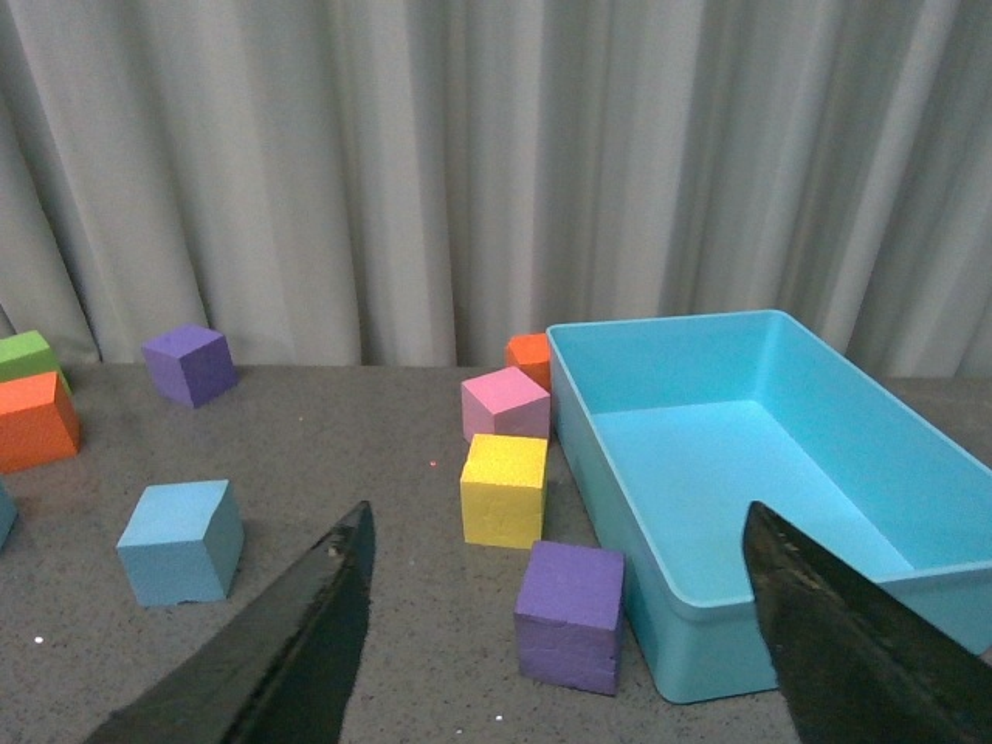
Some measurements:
Along the tool axis, the light-blue foam cube at pixel column 180, row 543 sits beyond the tool tip by 0.212m.
To aim the arm at the light-blue foam cube at pixel column 180, row 543, jog it 0.212m to the left and 0.219m down.
